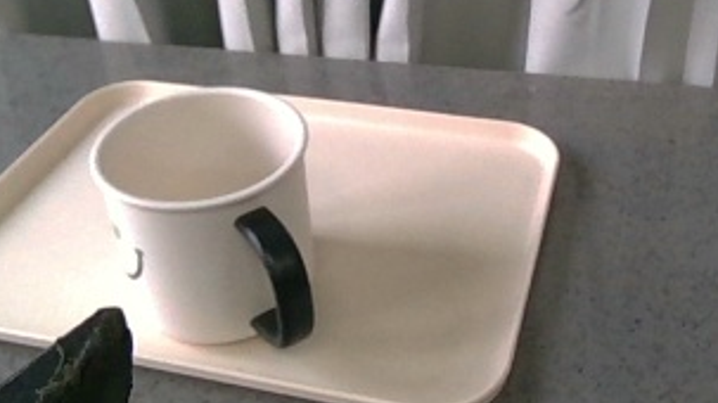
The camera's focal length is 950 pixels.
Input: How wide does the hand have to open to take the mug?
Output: 83 millimeters
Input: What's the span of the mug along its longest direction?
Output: 118 millimeters
